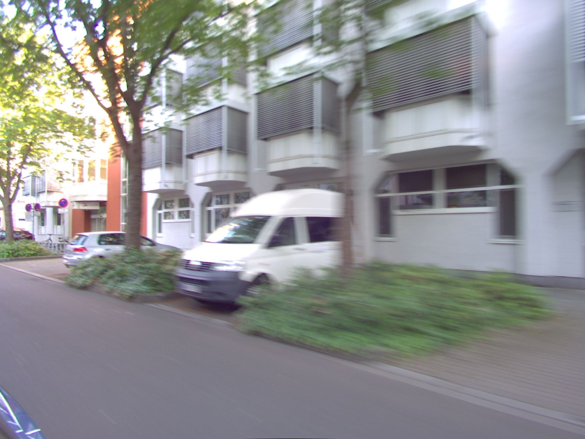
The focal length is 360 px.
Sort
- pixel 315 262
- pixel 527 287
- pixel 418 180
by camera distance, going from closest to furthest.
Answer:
pixel 527 287 → pixel 315 262 → pixel 418 180

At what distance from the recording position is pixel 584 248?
829cm

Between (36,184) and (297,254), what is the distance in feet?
116

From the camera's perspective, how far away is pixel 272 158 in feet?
42.4

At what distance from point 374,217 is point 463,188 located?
2788 mm

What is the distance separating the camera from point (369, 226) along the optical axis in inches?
457

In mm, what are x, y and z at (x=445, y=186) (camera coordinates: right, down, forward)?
(4363, -920, 10394)

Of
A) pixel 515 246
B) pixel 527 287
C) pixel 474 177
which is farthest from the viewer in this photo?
pixel 474 177

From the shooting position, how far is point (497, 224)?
9480mm

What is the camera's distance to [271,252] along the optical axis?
6.94m

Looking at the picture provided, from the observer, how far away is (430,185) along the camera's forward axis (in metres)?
10.6

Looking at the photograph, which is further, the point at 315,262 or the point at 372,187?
the point at 372,187

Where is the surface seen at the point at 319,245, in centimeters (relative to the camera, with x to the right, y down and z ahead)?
(59, 55, 805)

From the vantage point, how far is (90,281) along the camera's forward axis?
9534 mm

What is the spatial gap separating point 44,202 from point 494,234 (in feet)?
109

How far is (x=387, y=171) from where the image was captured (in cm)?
1128

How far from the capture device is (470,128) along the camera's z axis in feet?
29.3

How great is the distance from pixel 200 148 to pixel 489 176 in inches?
475

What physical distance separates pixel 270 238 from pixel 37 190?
3197 cm

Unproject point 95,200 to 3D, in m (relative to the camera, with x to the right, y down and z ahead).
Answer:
(-13.57, -1.29, 25.19)

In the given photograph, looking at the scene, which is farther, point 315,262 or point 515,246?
point 515,246

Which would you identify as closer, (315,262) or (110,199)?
(315,262)

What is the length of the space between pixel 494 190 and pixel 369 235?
3706 mm
